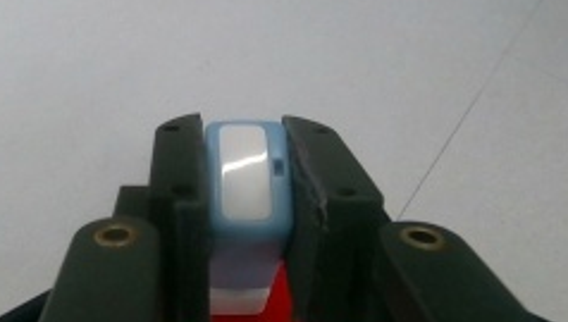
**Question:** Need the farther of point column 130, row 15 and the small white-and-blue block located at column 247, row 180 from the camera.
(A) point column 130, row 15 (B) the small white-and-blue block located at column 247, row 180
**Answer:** (A)

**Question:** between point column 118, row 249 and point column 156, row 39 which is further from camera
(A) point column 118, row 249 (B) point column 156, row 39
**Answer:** (B)

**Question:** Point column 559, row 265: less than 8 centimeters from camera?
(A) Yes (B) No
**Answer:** (B)

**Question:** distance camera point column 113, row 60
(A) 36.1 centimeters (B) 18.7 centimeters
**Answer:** (B)

